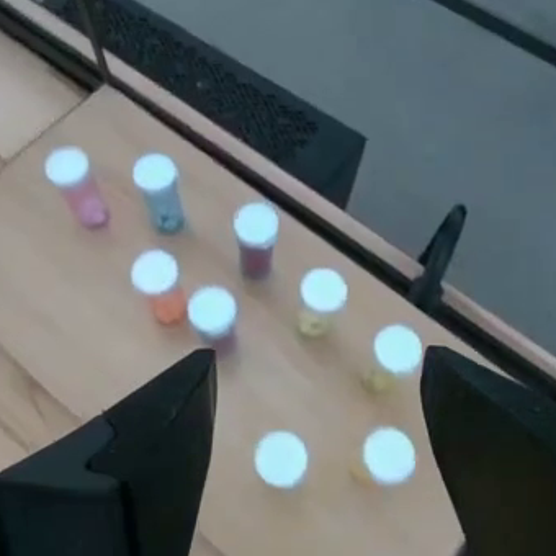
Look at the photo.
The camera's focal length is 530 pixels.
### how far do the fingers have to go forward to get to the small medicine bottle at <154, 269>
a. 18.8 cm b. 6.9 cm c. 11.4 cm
a

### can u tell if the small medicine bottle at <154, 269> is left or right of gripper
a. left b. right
a

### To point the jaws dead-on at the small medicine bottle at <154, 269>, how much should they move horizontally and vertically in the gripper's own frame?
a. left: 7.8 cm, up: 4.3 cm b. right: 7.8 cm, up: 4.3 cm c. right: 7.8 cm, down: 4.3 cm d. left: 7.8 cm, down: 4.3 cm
d

